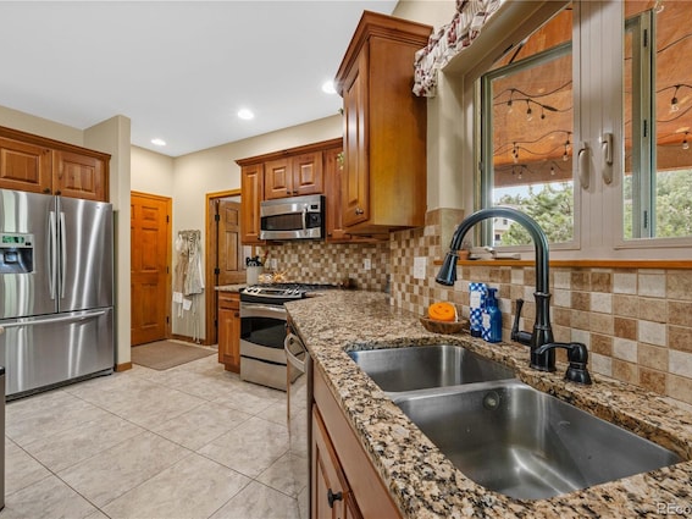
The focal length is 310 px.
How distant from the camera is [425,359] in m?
1.17

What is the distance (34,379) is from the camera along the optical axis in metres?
2.71

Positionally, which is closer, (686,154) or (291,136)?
(686,154)

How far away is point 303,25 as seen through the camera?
2.15 meters

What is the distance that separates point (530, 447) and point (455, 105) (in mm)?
1449

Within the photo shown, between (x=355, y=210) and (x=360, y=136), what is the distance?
40 centimetres

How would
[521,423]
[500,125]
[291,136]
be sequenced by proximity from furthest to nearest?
[291,136], [500,125], [521,423]

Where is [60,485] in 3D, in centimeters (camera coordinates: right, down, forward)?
(-152, 120, 166)

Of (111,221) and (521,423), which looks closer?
(521,423)

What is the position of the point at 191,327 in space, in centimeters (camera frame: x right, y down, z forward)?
(-222, 98, 446)

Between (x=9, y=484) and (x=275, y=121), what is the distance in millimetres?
3569

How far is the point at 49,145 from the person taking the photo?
299cm

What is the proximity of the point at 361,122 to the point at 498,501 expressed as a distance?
1633mm

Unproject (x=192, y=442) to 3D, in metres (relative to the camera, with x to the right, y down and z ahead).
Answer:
(-1.01, 1.20, 2.04)

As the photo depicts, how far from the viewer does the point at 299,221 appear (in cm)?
313

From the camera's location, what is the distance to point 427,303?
62.6 inches

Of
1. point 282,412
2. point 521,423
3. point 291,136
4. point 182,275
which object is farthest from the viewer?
point 182,275

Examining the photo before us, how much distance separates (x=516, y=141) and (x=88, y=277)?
3.77 m

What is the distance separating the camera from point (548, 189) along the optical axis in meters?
1.16

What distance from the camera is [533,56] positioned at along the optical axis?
1243mm

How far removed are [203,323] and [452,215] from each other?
3965 mm

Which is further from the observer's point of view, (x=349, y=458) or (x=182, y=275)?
(x=182, y=275)

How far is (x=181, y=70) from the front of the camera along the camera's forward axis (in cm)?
266
